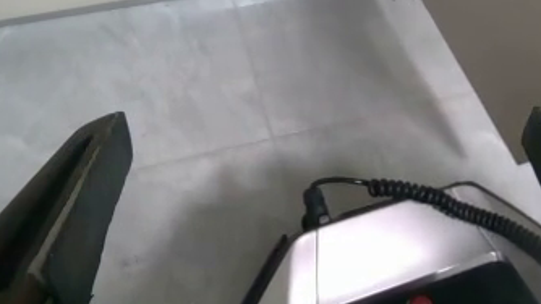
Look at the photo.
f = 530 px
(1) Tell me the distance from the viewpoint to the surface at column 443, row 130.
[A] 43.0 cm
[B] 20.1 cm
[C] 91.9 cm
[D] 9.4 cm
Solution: C
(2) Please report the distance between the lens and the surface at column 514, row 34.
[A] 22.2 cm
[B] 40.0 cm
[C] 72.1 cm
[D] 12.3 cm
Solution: C
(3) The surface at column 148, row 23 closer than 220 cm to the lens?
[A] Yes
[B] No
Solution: A
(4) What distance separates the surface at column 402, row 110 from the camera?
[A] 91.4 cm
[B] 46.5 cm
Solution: A
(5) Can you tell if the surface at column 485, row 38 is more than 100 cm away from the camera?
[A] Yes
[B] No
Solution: B
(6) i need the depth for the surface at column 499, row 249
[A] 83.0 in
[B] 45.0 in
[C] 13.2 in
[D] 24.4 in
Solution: D
